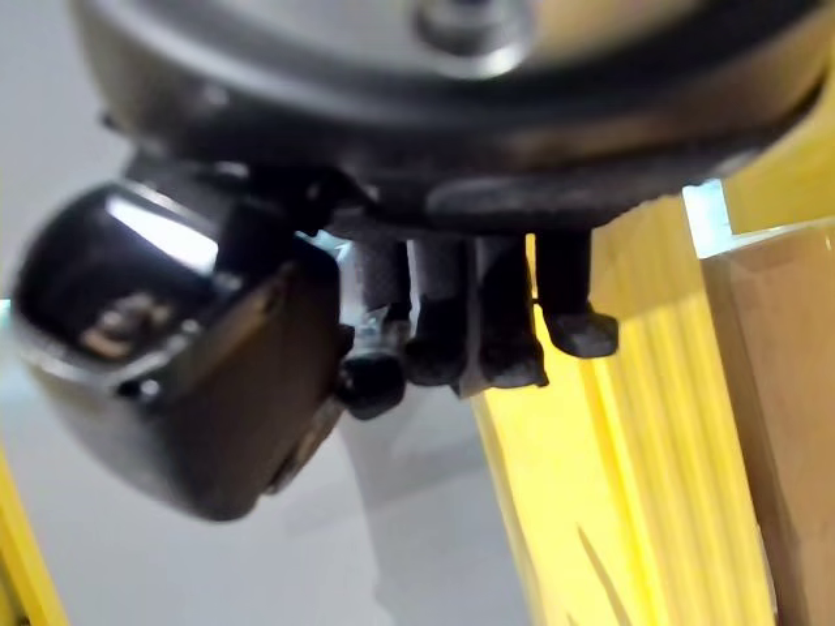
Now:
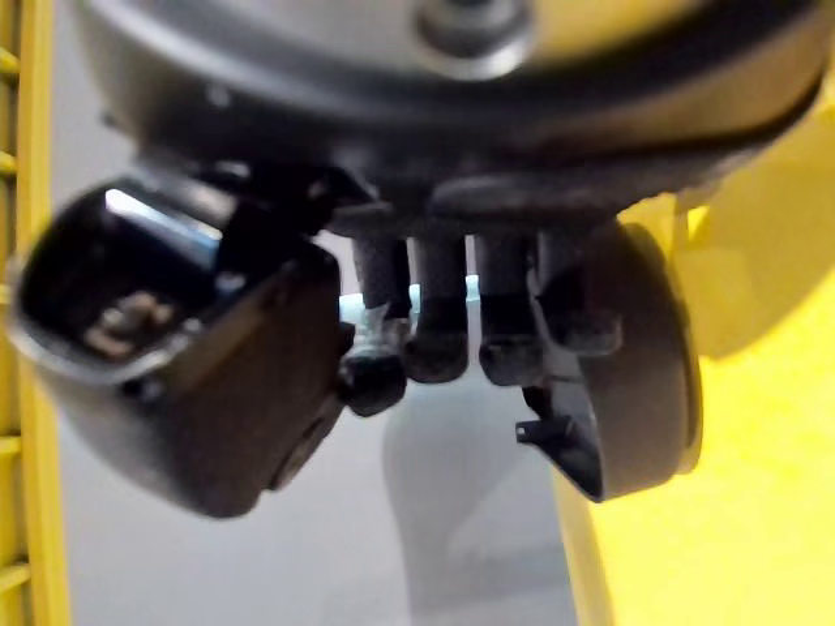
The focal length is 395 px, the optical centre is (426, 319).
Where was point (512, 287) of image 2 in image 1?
moved
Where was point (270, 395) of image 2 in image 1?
on the gripper
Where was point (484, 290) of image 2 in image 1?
on the gripper
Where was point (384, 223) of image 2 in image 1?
on the gripper
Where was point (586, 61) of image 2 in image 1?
on the gripper
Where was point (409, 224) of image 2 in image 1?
on the gripper
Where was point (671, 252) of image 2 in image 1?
hidden
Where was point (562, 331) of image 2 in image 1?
on the gripper
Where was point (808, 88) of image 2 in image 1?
on the gripper
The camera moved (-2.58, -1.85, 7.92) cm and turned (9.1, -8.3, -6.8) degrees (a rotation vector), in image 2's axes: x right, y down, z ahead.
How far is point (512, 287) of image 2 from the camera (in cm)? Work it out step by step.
In image 1: it moved, so can't triangulate
Estimated depth ≈ 11.6 cm
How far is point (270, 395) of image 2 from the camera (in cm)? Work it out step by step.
In image 1: it moves with the camera, so can't triangulate
Estimated depth ≈ 6.8 cm
